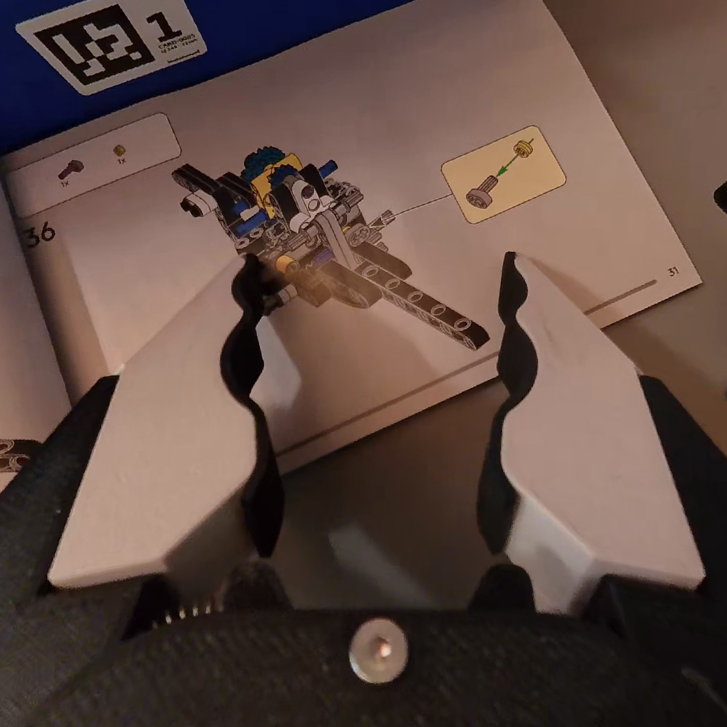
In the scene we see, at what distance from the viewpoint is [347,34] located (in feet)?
0.516

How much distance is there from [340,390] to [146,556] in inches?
3.33

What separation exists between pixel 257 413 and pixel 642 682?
0.209 feet

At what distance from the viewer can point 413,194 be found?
0.151 m

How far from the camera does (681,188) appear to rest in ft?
0.490

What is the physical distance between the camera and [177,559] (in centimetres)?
6.6

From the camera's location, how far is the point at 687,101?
15.2cm

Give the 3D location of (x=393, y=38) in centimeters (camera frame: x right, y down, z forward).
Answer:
(1.1, -11.2, 15.6)

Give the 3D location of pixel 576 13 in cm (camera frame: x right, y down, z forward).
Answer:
(7.6, -12.4, 15.7)

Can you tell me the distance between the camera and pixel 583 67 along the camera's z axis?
6.08 inches

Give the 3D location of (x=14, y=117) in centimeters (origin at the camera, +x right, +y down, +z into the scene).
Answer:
(-10.3, -7.5, 14.5)

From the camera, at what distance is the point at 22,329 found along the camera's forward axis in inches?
5.38

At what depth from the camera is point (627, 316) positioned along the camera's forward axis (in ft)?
0.474

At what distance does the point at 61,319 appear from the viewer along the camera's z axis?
5.98 inches
